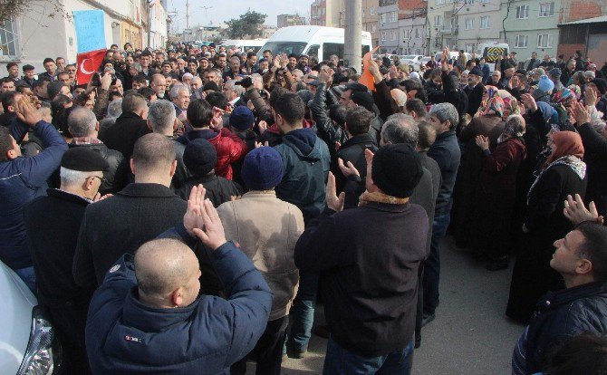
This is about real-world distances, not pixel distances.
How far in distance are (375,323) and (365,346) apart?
0.13 meters

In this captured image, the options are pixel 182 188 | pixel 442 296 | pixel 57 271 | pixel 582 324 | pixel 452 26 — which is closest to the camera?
pixel 582 324

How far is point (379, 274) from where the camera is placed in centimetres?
236

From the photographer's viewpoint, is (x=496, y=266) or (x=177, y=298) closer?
(x=177, y=298)

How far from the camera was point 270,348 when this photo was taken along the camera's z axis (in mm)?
3010

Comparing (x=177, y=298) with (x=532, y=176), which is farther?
(x=532, y=176)

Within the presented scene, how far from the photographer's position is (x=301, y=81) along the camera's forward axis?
8.23 m

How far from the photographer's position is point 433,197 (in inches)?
134

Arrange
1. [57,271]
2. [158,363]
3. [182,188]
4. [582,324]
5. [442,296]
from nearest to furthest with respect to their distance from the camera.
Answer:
[158,363] → [582,324] → [57,271] → [182,188] → [442,296]

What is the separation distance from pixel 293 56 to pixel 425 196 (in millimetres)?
10155

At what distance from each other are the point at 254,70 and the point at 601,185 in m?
8.94

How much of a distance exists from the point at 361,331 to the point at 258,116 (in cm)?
381

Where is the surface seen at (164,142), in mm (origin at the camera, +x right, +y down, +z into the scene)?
(-786, -253, 2686)

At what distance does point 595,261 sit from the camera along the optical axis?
7.83 ft

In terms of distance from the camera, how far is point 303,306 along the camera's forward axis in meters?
3.78

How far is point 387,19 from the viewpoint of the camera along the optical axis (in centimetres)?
6631

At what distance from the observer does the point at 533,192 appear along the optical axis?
4.18 metres

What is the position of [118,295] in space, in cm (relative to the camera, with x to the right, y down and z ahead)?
(-72, 42, 185)

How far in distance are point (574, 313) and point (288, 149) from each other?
2270 mm

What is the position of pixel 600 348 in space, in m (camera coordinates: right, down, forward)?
(0.87, 0.47, 1.39)

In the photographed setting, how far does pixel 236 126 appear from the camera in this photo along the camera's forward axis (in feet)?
14.9

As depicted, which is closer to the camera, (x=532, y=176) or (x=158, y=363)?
(x=158, y=363)

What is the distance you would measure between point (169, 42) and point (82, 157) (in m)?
68.3
